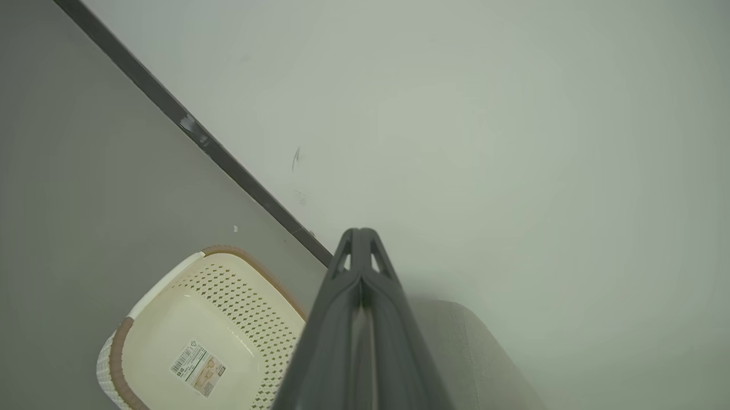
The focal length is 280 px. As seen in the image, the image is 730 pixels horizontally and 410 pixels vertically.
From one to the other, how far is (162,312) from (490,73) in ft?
2.086

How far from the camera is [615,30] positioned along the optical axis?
384mm

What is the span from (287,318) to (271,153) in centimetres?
34.1

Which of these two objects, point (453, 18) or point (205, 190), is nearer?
point (453, 18)

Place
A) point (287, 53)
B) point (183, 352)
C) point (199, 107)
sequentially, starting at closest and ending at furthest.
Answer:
point (183, 352) → point (287, 53) → point (199, 107)

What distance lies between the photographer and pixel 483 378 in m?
0.515

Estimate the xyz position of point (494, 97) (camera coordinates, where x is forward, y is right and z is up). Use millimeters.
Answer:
(470, 218, 171)

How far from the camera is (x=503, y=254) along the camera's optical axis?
0.675 metres

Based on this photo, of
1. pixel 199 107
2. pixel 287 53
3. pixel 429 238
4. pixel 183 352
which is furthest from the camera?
pixel 429 238

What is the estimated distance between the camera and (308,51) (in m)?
0.470

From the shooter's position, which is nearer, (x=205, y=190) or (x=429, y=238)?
(x=205, y=190)

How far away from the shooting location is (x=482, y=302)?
79.3cm

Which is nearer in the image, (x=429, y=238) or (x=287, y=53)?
(x=287, y=53)

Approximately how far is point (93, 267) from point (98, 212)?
84mm

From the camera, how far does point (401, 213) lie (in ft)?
2.132

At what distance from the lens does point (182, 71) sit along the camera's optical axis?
52.0 centimetres

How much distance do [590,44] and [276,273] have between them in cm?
71.1

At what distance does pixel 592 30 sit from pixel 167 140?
75.4 cm

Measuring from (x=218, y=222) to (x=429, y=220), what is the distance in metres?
0.456

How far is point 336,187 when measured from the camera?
63.1 cm

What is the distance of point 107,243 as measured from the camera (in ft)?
1.269

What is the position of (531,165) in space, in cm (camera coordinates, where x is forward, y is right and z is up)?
(53.3, 31.8, 6.0)

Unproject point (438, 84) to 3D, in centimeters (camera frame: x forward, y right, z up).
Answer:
(47.2, 12.2, 19.2)
